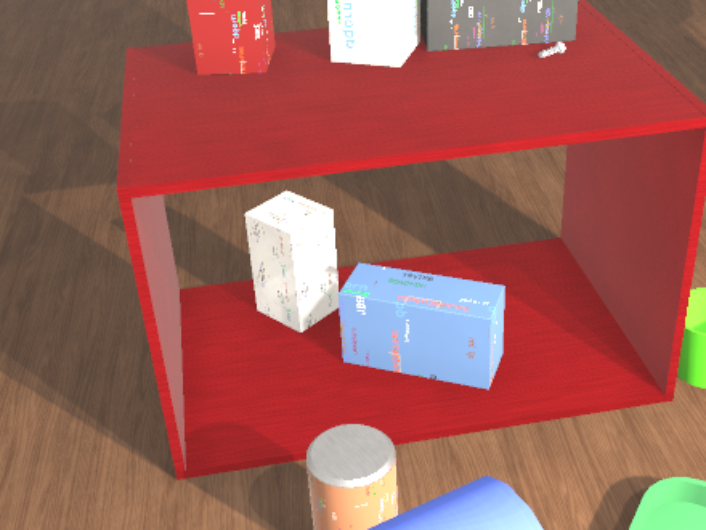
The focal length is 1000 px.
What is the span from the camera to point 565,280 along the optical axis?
119.1 centimetres

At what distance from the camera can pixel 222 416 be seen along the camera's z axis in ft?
3.343

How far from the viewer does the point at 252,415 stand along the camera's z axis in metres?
1.018

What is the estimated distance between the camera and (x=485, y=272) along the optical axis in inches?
47.82

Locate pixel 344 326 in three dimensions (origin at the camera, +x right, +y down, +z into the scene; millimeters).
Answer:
(-9, 65, 1054)

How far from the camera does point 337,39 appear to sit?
974 millimetres

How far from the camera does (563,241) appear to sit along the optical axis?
1261mm

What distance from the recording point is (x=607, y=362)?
3.470 feet

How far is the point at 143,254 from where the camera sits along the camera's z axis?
2.730 feet

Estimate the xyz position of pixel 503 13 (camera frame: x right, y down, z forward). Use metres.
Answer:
(0.149, -0.248, 0.983)

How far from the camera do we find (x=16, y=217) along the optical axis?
141.2 centimetres
